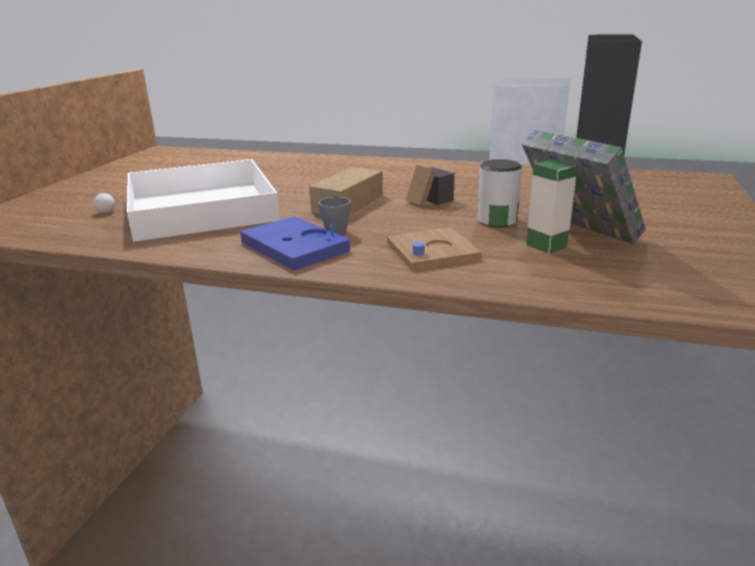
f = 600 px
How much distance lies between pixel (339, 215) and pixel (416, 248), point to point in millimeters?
179
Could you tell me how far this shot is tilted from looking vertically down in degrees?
64
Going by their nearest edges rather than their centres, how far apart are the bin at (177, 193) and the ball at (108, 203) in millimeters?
32
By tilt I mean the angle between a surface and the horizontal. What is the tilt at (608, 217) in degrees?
55
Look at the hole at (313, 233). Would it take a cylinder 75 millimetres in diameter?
No.
